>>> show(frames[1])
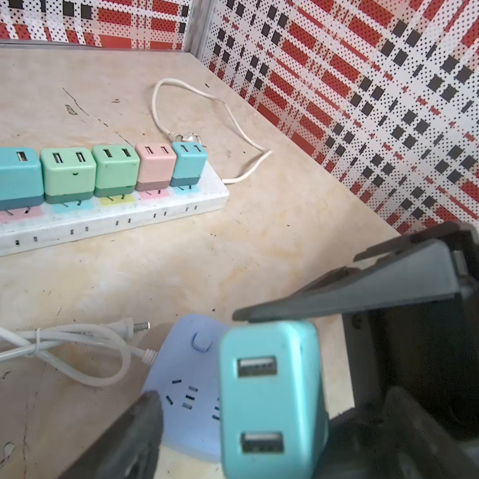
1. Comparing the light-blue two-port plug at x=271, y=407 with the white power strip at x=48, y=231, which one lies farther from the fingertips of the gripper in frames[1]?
the white power strip
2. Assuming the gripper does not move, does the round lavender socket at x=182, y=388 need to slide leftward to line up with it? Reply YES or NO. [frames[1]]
NO
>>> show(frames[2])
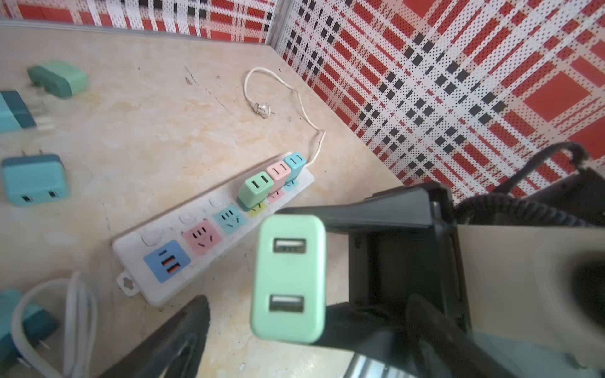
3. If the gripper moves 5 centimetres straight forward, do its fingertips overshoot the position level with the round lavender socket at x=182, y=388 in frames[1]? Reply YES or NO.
NO
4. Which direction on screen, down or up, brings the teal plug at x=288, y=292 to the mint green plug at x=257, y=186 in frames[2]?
up
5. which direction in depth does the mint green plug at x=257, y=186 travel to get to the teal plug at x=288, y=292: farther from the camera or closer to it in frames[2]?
closer
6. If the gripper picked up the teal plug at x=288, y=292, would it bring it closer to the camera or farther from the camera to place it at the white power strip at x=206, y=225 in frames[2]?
farther
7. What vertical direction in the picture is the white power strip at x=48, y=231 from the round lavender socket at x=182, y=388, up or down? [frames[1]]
up
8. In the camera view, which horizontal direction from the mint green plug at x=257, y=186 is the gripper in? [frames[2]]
right
